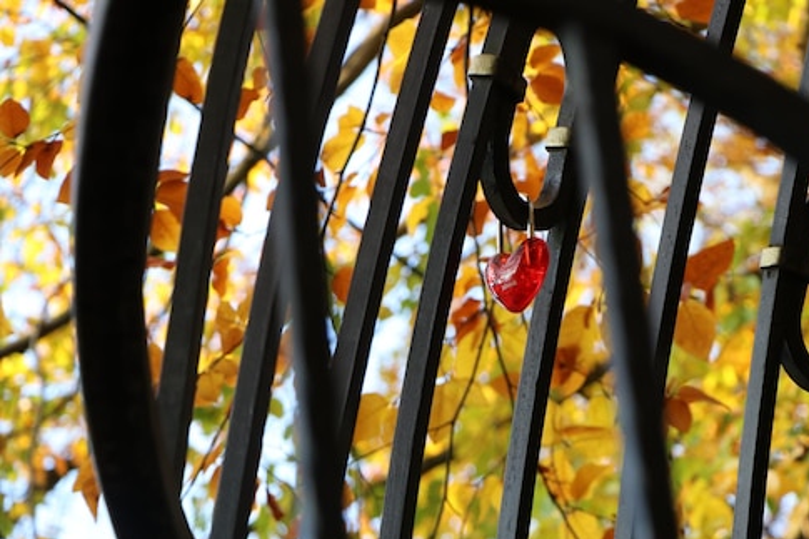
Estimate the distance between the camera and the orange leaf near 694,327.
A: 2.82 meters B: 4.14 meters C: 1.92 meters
C

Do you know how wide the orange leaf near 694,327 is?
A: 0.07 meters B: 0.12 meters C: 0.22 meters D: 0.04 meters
D

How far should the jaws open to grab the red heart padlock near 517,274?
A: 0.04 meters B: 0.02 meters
A

